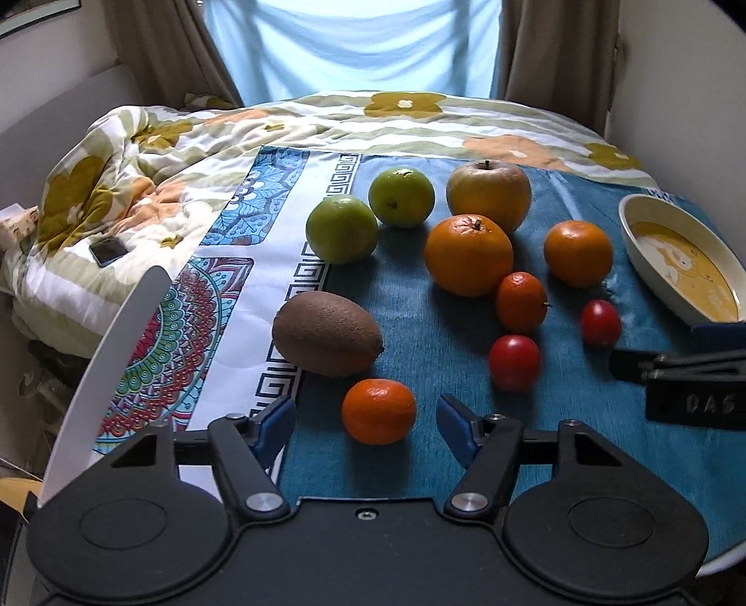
Q1. Is the phone most distant from the right or left edge of the photo?
A1. right

Q2. Which half of the picture (right or left) would you mask so that the phone stays visible?
A2. right

